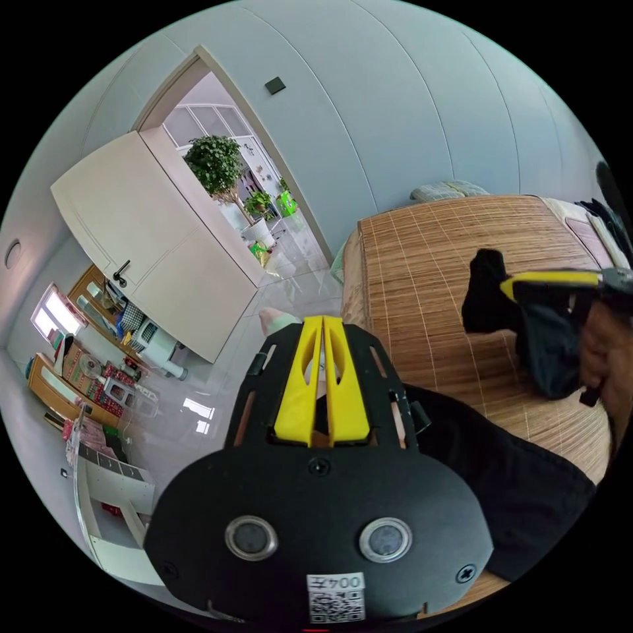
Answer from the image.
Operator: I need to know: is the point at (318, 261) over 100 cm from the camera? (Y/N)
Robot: Y
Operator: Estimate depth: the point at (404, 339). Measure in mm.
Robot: Roughly 399 mm from the viewpoint.
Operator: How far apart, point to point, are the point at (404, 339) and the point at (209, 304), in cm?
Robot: My estimate is 197.5 cm.
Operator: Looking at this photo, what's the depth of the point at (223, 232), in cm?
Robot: That's 189.7 cm.
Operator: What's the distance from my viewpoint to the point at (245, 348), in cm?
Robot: About 178.3 cm from the camera.
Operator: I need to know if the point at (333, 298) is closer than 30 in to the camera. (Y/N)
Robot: N
